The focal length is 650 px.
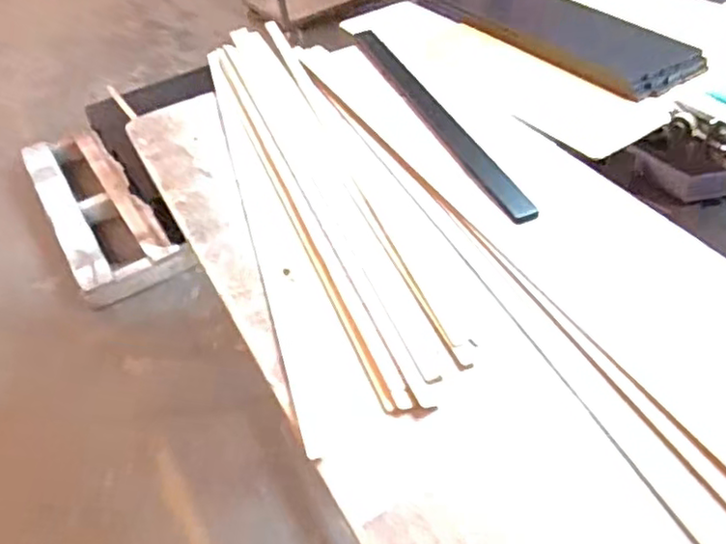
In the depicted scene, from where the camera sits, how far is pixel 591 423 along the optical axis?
704 mm

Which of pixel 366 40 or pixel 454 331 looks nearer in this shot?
pixel 454 331

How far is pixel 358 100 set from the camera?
4.313ft

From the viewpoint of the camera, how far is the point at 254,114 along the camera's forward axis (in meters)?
1.31

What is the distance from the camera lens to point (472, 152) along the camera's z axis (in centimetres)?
112.1

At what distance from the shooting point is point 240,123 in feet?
4.23

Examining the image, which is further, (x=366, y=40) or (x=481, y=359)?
(x=366, y=40)

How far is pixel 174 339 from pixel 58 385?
377mm

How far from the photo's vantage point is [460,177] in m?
1.07

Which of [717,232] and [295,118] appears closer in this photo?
[295,118]

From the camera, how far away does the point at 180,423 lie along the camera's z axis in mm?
1859

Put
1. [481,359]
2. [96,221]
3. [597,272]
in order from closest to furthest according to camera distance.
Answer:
[481,359] → [597,272] → [96,221]

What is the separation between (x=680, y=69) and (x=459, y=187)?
2.126 ft

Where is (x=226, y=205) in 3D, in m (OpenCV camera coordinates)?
(-0.221, -0.108, 1.073)

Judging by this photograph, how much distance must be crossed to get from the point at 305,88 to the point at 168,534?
1100 mm

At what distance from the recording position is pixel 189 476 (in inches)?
67.46

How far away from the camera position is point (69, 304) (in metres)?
2.35

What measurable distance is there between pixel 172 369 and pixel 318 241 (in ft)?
4.03

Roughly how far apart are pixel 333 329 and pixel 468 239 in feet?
0.83

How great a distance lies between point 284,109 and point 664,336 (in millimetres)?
840

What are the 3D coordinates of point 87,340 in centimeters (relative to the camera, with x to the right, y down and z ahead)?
(-91.5, 22.7, 221.8)

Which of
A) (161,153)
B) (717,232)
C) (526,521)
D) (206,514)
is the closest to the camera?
(526,521)

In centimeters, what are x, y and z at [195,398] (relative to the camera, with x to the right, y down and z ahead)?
(-48.9, 37.2, 193.7)
